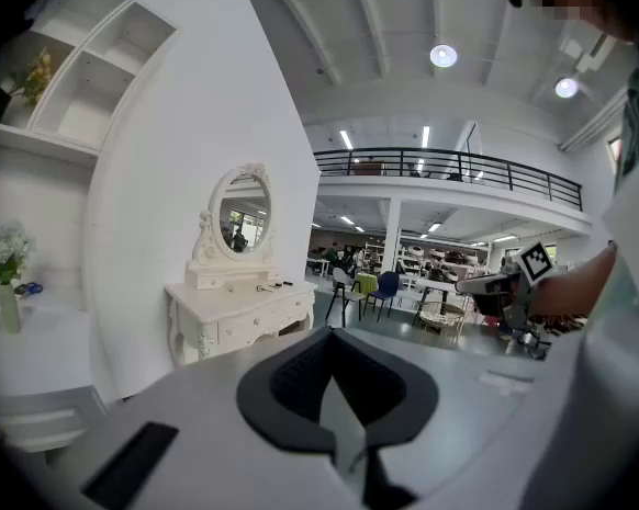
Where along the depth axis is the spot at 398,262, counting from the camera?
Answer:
3.43 m
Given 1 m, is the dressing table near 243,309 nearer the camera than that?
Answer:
yes
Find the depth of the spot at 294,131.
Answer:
1.40 m
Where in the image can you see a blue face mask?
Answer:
not in the image
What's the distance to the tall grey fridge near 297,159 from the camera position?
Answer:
not in view
